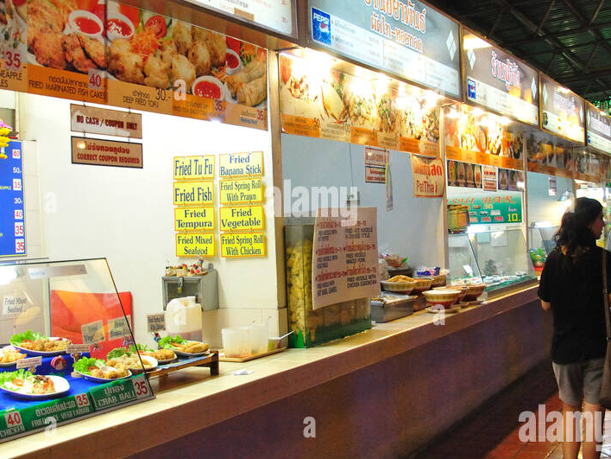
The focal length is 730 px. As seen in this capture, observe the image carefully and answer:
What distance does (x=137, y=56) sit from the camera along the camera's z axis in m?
3.53

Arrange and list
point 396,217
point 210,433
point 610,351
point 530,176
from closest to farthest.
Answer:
point 210,433
point 610,351
point 396,217
point 530,176

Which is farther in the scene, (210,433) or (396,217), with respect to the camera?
(396,217)

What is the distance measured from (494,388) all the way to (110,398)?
529 centimetres

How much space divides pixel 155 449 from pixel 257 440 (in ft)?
2.52

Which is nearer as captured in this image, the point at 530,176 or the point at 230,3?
the point at 230,3

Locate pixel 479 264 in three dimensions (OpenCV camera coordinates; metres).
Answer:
(2.02, 0.40, 8.46)

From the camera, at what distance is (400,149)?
610cm

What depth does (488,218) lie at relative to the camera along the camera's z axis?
8.93 metres

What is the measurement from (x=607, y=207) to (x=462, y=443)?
10.9m

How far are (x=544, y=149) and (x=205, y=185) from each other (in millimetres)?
6641

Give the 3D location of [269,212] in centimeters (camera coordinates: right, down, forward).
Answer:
(-22, -10, 446)

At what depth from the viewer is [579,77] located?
762 inches

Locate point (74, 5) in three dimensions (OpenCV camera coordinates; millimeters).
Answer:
(-1016, -982, 3243)

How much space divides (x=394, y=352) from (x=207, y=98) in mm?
2153

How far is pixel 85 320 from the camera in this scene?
3.40 m

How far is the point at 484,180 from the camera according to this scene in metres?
8.05

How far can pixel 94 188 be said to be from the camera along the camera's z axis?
531cm

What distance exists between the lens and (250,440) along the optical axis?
393cm

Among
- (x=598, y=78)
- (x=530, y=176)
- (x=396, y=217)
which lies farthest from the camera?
(x=598, y=78)

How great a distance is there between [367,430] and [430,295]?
1482mm

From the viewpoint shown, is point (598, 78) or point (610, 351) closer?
point (610, 351)

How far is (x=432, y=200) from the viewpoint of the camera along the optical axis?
22.7 feet
